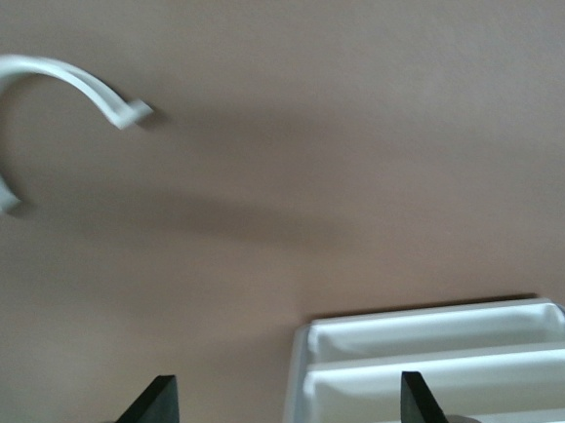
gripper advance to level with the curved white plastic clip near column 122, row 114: 6.6 inches
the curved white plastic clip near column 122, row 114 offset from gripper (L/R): 6.0 inches to the left
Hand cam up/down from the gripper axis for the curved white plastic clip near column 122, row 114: up
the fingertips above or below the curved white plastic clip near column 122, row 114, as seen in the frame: below
